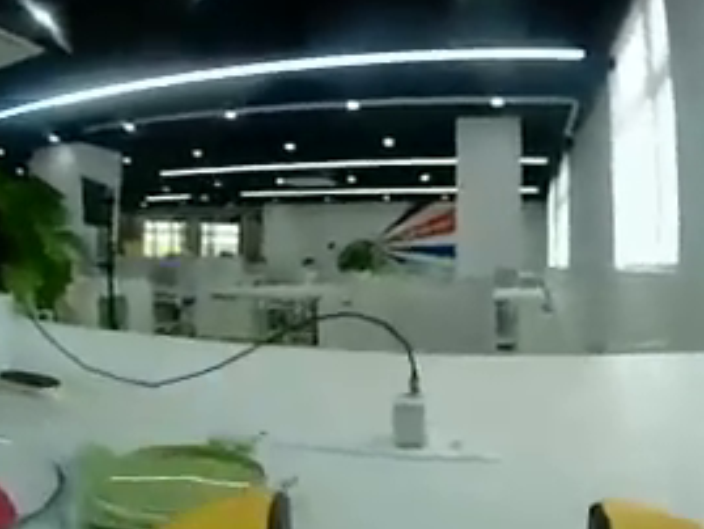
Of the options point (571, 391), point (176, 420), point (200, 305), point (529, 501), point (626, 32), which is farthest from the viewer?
point (200, 305)

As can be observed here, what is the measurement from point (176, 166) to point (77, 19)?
88.69 inches

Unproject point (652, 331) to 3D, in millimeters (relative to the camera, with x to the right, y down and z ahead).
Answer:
(1632, 384, 2707)

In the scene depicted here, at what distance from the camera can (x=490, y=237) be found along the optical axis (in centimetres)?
516.6

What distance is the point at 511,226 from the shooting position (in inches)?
203.66

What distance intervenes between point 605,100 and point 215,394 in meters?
4.437

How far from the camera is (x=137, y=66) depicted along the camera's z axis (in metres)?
4.476

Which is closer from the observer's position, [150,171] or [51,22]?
[51,22]

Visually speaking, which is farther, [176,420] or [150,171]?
[150,171]

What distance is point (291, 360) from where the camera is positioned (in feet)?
3.518

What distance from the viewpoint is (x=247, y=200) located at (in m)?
5.559

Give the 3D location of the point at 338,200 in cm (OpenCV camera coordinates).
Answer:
(-13.6, -63.5, 552.9)

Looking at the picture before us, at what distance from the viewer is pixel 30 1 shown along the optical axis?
10.883ft

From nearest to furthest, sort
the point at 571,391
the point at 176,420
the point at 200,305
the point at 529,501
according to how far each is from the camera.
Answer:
the point at 529,501 < the point at 176,420 < the point at 571,391 < the point at 200,305

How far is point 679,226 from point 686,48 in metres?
0.874

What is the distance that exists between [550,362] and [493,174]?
4511mm

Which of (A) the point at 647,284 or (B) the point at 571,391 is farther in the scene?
(A) the point at 647,284

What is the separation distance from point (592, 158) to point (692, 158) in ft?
8.782

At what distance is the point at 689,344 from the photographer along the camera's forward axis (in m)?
2.111

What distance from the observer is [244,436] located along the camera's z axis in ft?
1.895

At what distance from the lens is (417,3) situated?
3.520 meters

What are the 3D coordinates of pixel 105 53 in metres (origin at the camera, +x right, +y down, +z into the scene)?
(-2.182, -1.734, 4.185)

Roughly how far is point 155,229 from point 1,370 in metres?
5.118
